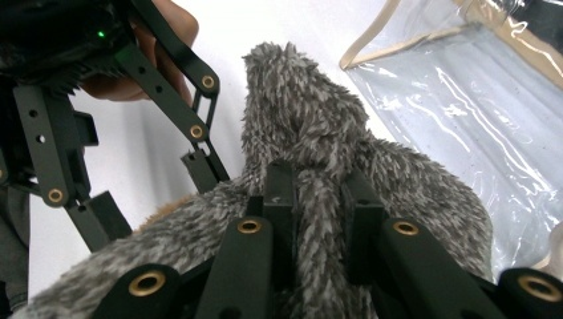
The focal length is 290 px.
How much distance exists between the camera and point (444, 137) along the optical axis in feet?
0.88

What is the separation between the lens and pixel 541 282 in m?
0.05

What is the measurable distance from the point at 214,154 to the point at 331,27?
280 millimetres

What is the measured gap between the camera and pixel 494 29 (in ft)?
1.12

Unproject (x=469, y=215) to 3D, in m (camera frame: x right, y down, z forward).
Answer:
(0.061, 0.018, 0.093)

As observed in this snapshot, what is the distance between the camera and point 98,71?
4.92 inches

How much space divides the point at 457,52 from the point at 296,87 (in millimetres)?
321

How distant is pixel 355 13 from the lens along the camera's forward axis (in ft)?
1.19

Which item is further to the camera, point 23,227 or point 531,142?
point 23,227

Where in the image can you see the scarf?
[306, 113]

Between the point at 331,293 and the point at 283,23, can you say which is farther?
the point at 283,23

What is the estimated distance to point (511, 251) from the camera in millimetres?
215

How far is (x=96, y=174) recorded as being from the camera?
0.783 feet

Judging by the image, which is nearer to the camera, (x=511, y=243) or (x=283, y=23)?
(x=511, y=243)

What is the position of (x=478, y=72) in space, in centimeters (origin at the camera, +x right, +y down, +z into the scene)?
(21.6, -9.5, 31.4)

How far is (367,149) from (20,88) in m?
0.13

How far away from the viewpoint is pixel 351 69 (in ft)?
1.02

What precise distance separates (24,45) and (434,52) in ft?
1.18
